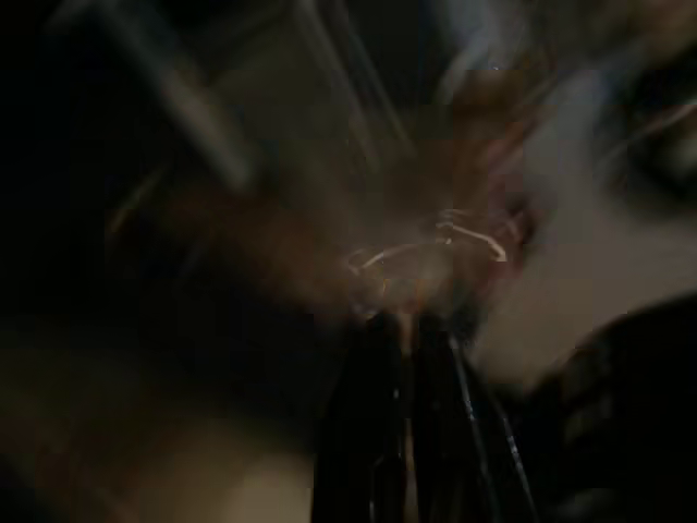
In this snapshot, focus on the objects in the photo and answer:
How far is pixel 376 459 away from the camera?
6.6cm

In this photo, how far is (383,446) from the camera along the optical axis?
6.7cm

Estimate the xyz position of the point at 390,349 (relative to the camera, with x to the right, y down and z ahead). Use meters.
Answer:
(0.008, 0.019, 0.090)

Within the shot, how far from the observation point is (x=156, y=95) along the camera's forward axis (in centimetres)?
89.2

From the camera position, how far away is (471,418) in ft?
0.24

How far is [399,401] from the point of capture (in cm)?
7.6

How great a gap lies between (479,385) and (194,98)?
1.02m

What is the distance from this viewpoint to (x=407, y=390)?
0.08 metres

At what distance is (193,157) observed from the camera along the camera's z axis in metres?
0.94

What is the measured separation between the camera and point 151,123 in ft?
2.89

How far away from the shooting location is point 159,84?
2.945ft

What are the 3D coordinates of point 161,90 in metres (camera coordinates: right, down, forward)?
(-0.393, -0.345, 0.900)

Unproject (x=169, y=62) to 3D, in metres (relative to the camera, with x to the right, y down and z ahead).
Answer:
(-0.385, -0.412, 0.919)
